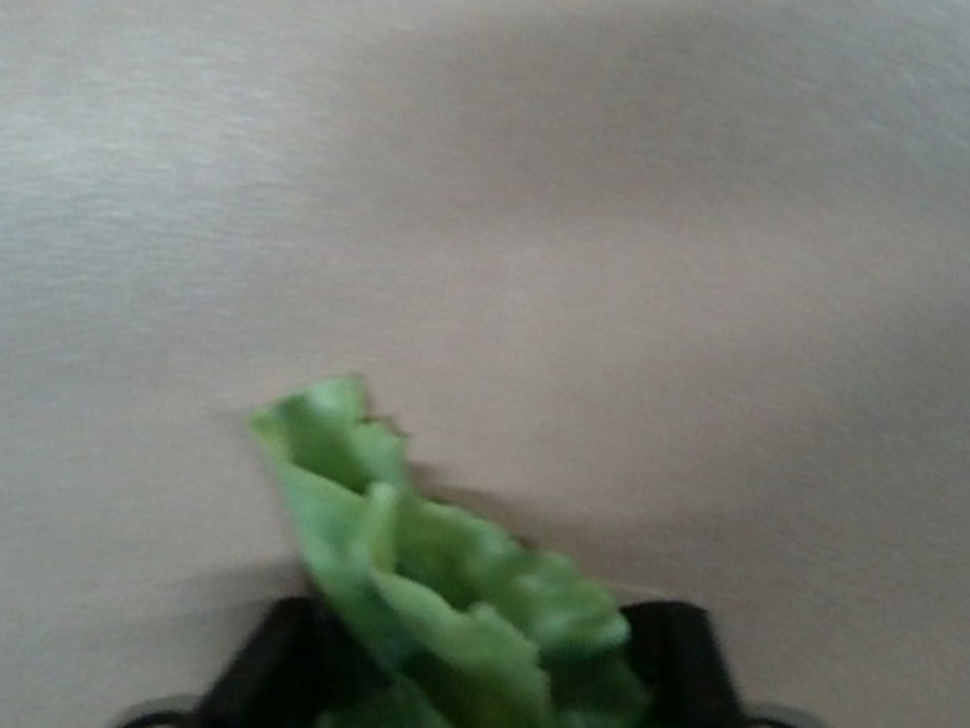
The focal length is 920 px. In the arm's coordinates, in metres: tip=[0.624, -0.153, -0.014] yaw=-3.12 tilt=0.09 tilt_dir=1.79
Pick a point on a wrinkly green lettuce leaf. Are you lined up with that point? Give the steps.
Wrinkly green lettuce leaf: at (436, 660)
Where the gripper would land: (491, 675)
Gap right in the picture ≈ -0.006 m
Gap up in the picture ≈ 0.022 m
Picture right, in the arm's axes = (cos(yaw), sin(yaw)) = (cos(-3.12), sin(-3.12)) = (-1.000, -0.022)
Picture up, in the arm's axes = (-sin(yaw), cos(yaw)) = (0.022, -1.000)
Move = gap right * picture right + gap up * picture up = -0.006 * (-1.000, -0.022) + 0.022 * (0.022, -1.000) = (0.006, -0.022) m
Target = tip + move = (0.624, -0.153) + (0.006, -0.022) = (0.630, -0.175) m
Distance to move = sqrt(0.006^2 + (-0.022)^2) = 0.023 m
Lined up (within 0.02 m)? 0.023 >= 0.02, so no
